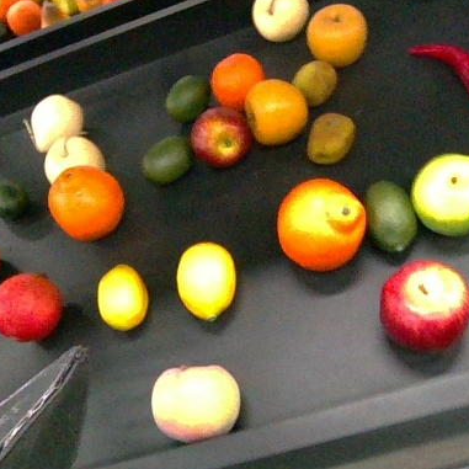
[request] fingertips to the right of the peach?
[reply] yes
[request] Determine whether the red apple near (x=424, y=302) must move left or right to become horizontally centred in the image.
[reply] left
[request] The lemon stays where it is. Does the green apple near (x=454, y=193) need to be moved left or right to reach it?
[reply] left
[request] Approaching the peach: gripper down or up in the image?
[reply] down
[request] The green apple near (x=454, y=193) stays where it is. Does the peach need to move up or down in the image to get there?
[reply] up
